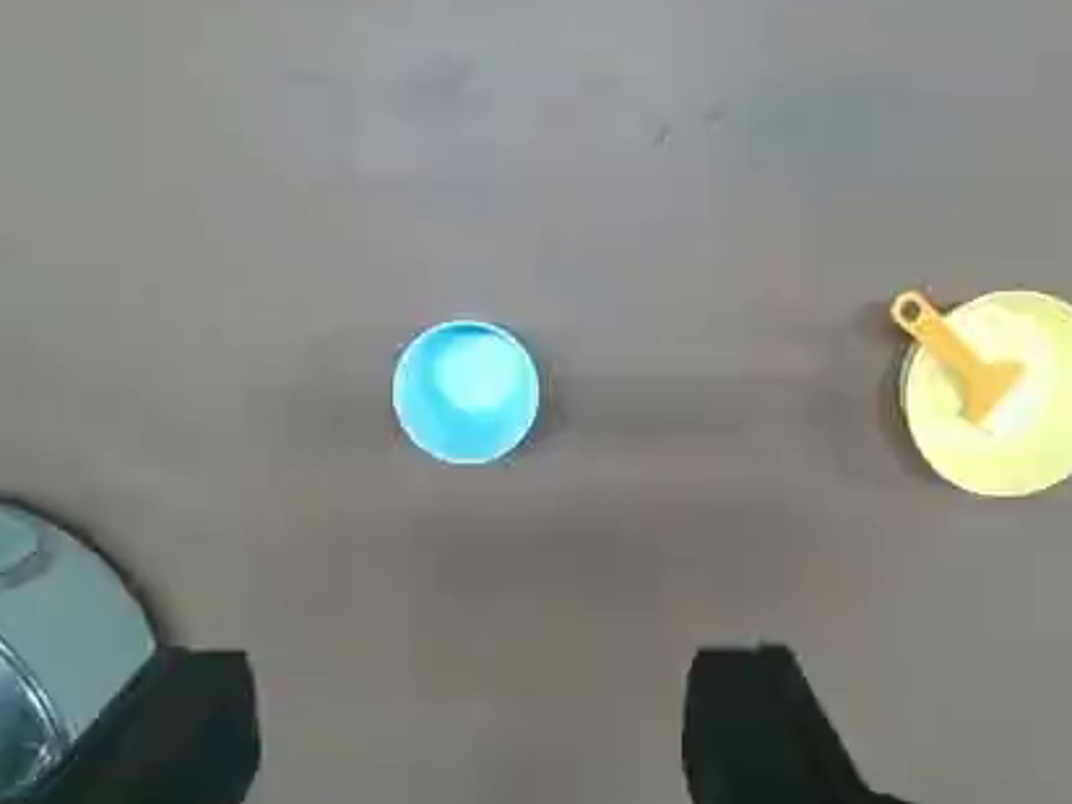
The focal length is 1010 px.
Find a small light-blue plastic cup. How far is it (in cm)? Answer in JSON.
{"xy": [464, 381], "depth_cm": 60.3}
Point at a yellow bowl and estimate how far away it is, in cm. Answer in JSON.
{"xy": [1042, 433], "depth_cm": 59.7}
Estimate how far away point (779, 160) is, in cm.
59.3
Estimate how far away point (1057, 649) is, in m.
0.637
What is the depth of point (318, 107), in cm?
58.9
